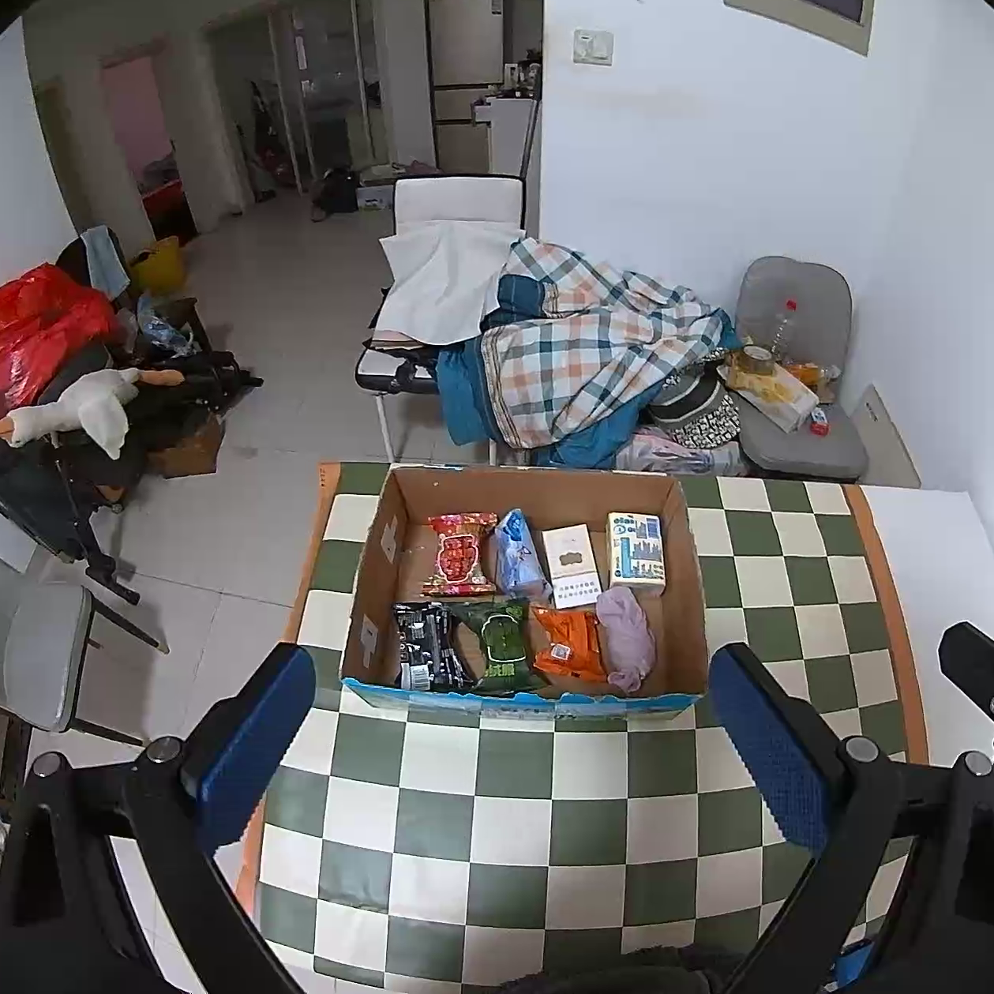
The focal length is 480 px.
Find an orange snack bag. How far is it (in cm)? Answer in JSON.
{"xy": [573, 653], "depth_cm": 47.6}
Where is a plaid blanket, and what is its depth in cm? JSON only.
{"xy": [613, 332], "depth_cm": 110.7}
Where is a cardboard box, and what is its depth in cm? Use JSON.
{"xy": [397, 557], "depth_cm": 57.6}
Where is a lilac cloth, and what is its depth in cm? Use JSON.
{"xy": [630, 646], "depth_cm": 48.1}
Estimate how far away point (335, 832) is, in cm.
40.5
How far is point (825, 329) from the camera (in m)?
1.124
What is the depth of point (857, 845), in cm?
4.3
